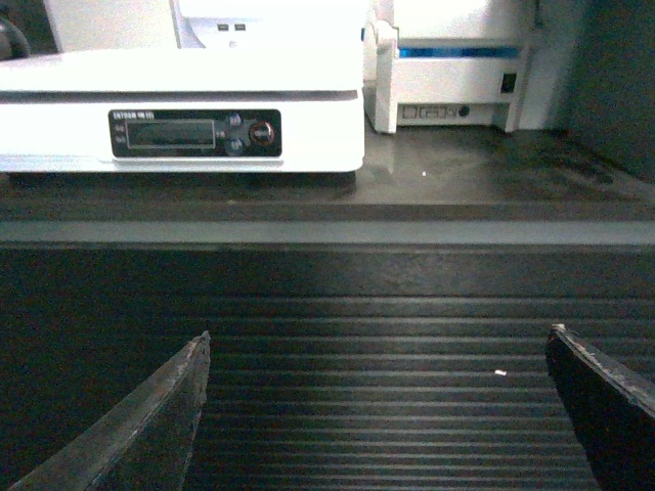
From where the picture was taken, the point at x=586, y=179 is about 36 centimeters away.
The range from the camera to the point at x=222, y=17 is 57 centimeters.
Weighing the point at x=420, y=237 against the point at x=265, y=432 for camera distance, the nearer is the point at x=420, y=237.
The real-world distance between the point at x=279, y=191 and the point at x=420, y=237 is approximately 12 centimeters.
When the point at x=379, y=418 and the point at x=539, y=302 are compared by camera distance, the farther is the point at x=379, y=418.
The Euclidean distance from the point at x=265, y=432 to the point at x=539, y=302 measures 30 centimeters.
The straight-line distance between the point at x=379, y=418 and the point at x=222, y=17 is 55 centimeters.
From the lens, the point at x=279, y=191 is about 33 centimeters away.
